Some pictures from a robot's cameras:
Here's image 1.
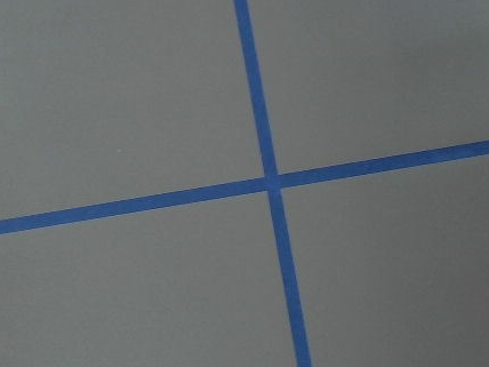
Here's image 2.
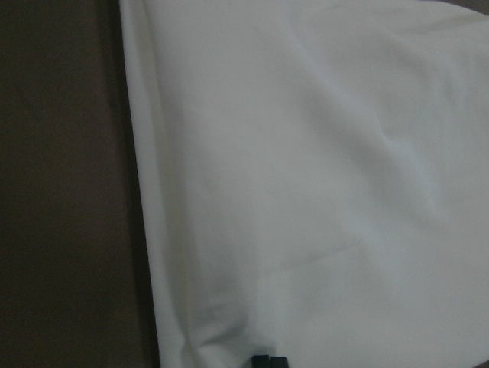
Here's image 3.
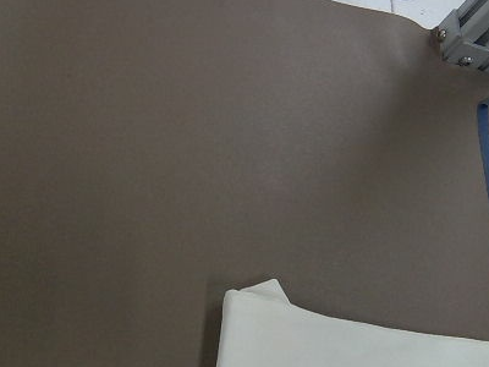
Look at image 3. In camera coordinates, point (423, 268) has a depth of thirty-three centimetres.
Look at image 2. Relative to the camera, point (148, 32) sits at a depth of seventeen centimetres.
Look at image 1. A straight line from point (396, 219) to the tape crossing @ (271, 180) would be nine centimetres long.
